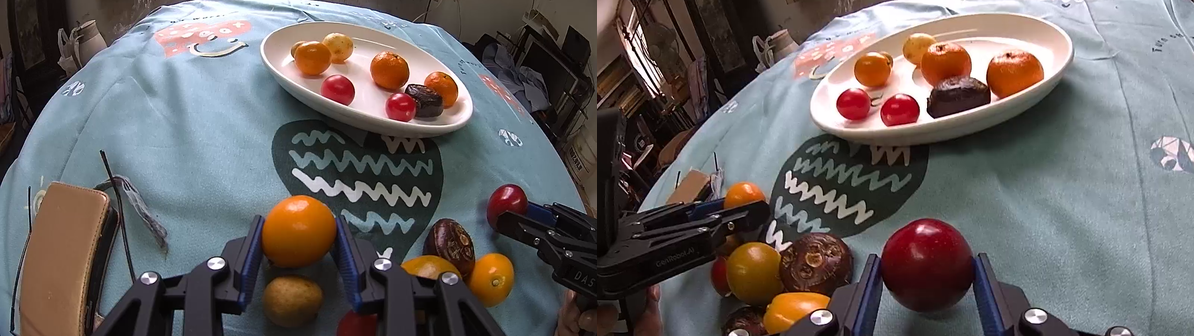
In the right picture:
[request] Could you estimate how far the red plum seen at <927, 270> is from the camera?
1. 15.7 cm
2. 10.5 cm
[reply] 2
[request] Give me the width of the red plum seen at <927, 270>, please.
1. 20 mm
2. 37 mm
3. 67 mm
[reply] 2
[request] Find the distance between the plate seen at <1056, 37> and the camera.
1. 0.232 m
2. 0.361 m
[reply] 1
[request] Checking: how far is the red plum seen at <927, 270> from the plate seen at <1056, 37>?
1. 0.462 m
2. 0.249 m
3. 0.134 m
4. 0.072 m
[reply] 2
